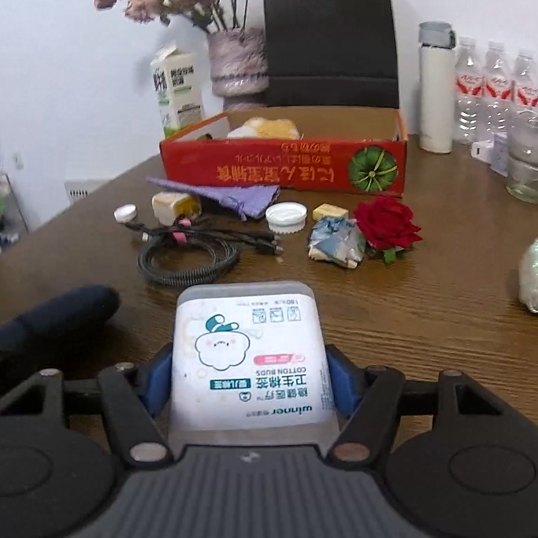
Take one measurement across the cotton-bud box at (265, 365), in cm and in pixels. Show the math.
Real size: about 5.4 cm
Edge pixels: (172, 365), (330, 366)
Apparent size = sqrt((330 - 172)^2 + (366 - 365)^2) = 158 px
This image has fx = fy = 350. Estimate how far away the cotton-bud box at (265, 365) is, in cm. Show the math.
Depth = focal length * real size / apparent size = 350 * 5.4 / 158 = 12.0 cm
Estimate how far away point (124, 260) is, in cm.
33.7
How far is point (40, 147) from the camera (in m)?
1.192
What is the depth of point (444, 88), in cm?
44.8
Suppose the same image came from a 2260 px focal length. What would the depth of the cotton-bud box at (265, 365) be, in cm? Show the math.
Depth = focal length * real size / apparent size = 2260 * 5.4 / 158 = 77.2 cm
